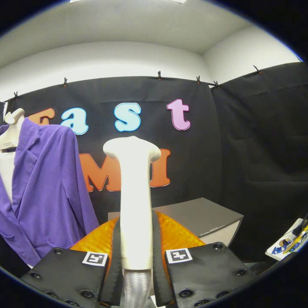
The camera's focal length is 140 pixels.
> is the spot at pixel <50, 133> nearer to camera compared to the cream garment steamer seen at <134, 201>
nope
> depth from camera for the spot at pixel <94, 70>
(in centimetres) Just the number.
128.3
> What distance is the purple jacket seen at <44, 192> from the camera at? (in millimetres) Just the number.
251
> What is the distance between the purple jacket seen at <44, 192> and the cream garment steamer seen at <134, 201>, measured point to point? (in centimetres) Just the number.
28.6
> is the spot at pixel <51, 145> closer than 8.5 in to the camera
nope
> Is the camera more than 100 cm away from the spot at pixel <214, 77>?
yep
